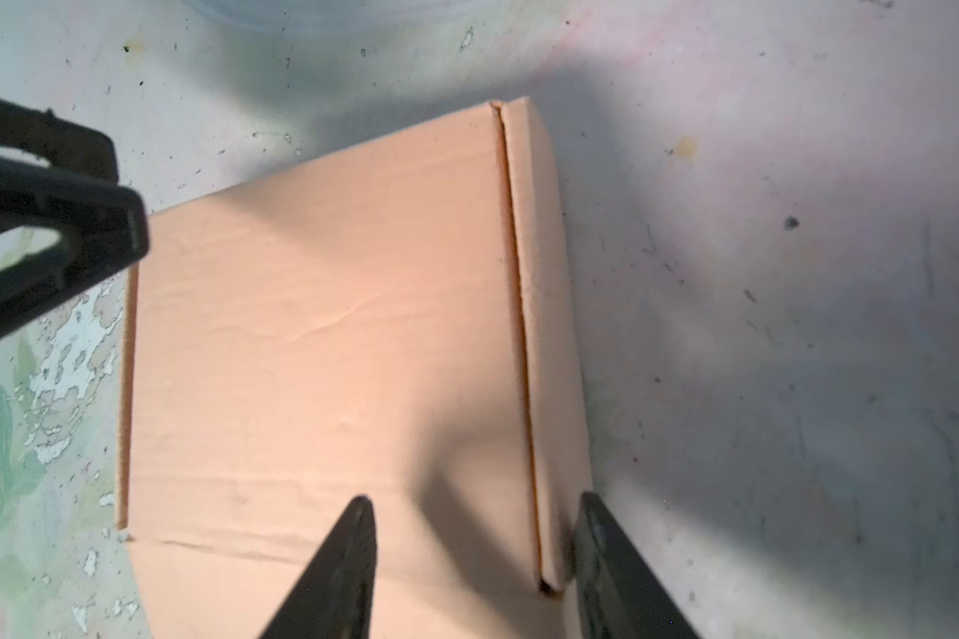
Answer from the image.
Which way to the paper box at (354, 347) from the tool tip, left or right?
Left.
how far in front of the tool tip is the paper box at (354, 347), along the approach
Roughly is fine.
0.03 m.
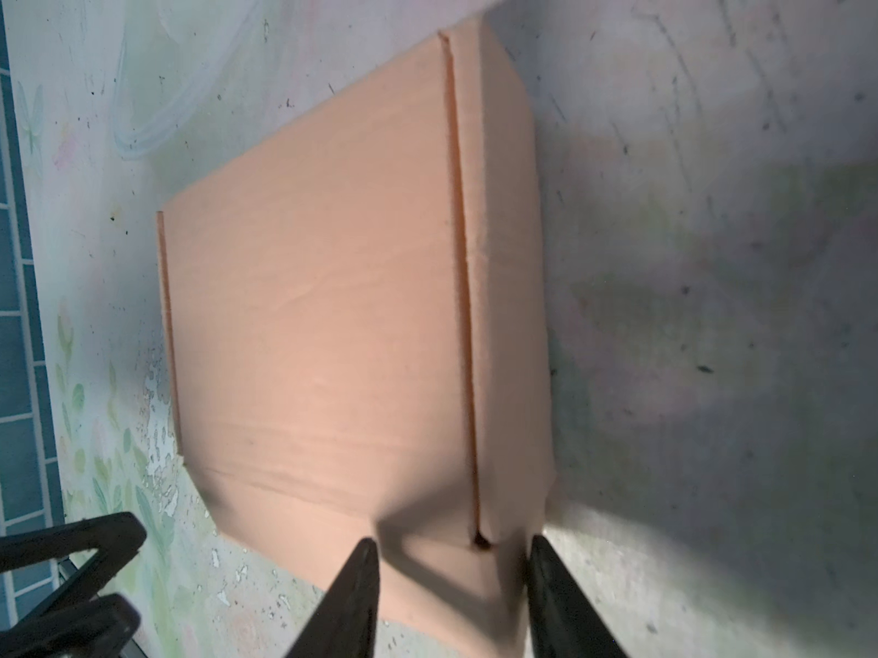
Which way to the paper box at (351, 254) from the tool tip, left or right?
Left.
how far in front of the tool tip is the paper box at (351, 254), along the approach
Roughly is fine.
0.03 m.
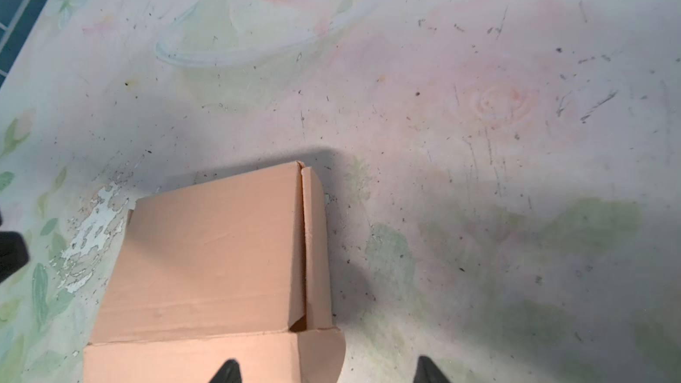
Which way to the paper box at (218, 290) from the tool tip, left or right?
Left.
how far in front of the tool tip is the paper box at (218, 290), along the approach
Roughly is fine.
0.07 m.
